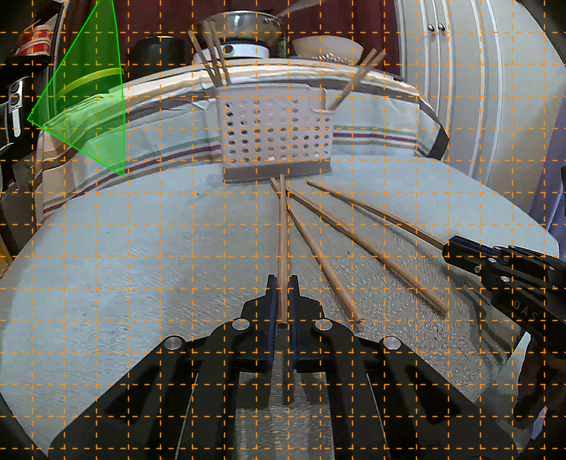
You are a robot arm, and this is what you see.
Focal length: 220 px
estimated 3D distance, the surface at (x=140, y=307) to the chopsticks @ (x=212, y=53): 30 cm.
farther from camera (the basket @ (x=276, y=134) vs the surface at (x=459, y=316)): The basket @ (x=276, y=134).
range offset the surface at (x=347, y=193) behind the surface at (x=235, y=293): 14 cm.
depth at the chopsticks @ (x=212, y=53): 21 cm.
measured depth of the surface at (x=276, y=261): 17 cm.
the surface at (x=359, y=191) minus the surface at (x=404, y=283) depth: 14 cm.
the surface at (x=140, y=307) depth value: 13 cm.
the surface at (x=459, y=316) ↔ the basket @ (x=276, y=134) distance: 31 cm.
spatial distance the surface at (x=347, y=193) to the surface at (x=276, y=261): 16 cm.
